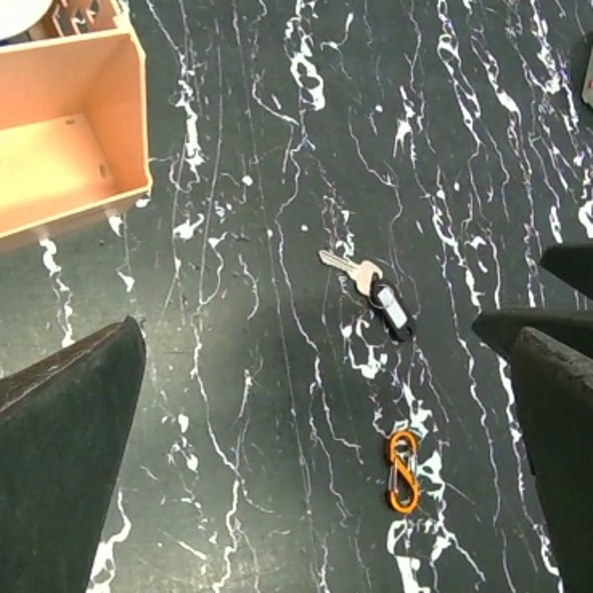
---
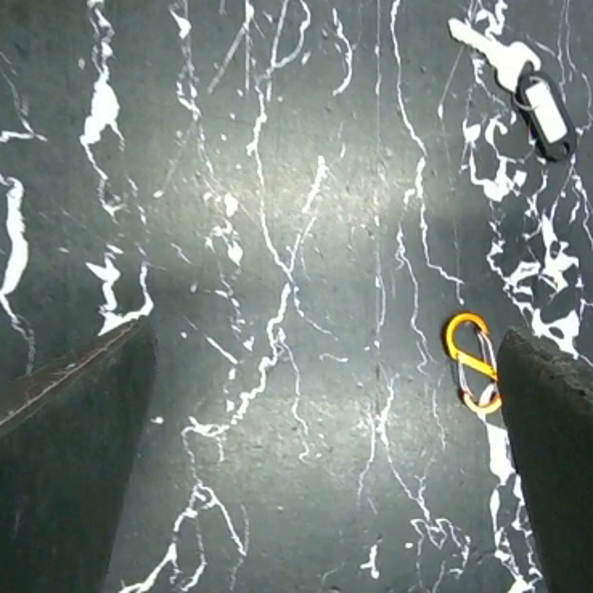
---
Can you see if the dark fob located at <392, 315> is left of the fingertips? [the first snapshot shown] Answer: Nope.
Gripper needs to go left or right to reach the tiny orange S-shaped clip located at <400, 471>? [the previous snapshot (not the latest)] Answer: I'd say right.
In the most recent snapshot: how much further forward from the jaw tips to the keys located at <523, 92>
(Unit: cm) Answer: The keys located at <523, 92>: 18 cm.
